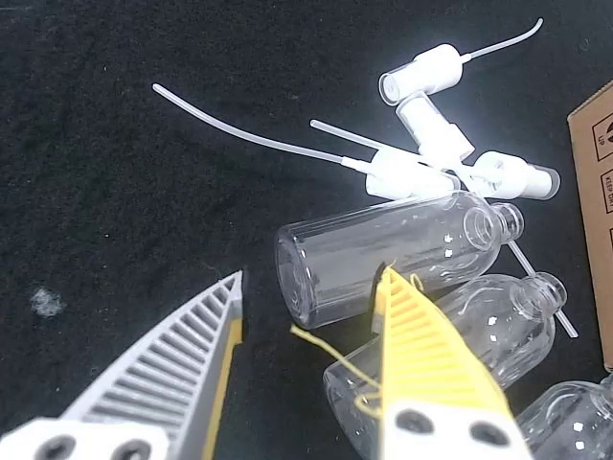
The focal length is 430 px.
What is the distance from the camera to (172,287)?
7.29 inches

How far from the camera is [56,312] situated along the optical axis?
173 millimetres

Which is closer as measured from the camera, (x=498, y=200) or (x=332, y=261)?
(x=332, y=261)

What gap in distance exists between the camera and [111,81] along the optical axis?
0.216 m

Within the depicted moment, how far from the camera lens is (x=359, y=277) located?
167 mm

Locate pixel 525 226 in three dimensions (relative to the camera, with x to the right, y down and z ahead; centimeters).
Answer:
(12.3, 0.2, 23.5)

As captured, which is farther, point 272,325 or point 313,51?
point 313,51

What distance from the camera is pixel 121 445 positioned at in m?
0.072

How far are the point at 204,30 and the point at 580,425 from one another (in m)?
0.258

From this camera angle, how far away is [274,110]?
0.748 feet

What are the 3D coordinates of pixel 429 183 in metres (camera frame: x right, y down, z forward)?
(0.065, -0.019, 0.211)

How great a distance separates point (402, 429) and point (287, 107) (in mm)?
182

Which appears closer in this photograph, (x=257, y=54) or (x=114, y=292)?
(x=114, y=292)

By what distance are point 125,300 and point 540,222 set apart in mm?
213

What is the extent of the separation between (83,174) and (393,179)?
0.143 metres

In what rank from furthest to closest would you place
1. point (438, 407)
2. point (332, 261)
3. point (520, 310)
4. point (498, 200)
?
point (498, 200), point (520, 310), point (332, 261), point (438, 407)

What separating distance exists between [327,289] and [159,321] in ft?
0.234

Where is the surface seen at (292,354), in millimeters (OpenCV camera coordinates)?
(-1, 55, 185)

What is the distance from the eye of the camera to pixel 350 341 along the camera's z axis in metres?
0.192

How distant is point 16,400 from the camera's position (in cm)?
16.0

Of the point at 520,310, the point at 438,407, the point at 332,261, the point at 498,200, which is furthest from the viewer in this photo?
the point at 498,200

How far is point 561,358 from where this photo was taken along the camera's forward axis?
21.0 centimetres

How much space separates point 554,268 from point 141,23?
25.3 centimetres
